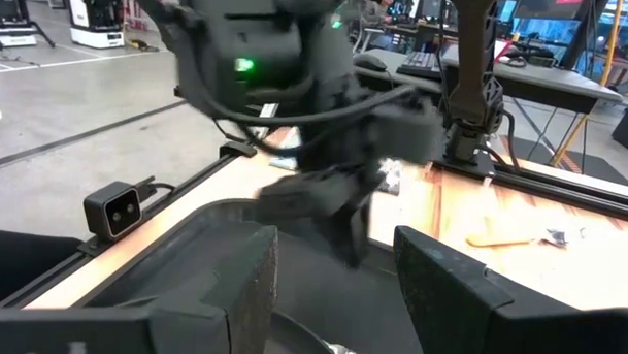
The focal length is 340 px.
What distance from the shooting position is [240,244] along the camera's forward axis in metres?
0.375

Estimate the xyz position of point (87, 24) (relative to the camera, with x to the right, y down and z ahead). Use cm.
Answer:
(-275.8, -185.6, 399.7)

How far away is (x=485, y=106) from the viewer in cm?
56.4

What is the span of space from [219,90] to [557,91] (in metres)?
1.022

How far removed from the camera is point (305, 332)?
10.80 inches

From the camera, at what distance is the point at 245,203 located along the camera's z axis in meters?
0.408

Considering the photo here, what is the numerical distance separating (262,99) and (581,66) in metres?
1.456

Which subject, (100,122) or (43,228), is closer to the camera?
(43,228)

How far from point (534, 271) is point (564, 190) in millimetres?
286

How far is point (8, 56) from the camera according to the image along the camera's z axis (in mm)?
3413

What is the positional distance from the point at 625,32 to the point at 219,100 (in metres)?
5.646

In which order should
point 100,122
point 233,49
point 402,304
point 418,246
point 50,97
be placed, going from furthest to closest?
point 50,97 → point 100,122 → point 402,304 → point 233,49 → point 418,246

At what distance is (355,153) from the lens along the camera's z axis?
243 millimetres

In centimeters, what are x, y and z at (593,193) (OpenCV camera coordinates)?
(51.7, 3.1, 61.9)

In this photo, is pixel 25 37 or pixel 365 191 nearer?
pixel 365 191

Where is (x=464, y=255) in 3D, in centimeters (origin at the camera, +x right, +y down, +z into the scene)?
(3.8, 2.0, 8.4)

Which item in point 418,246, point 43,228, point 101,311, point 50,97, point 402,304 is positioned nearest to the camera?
point 101,311

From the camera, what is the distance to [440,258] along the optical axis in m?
0.080

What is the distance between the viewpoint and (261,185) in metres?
0.490

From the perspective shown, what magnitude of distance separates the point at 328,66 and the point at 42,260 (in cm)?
44.1

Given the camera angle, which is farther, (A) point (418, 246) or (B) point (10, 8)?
(B) point (10, 8)

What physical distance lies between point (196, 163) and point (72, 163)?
2.283ft

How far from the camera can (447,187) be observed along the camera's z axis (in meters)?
0.573
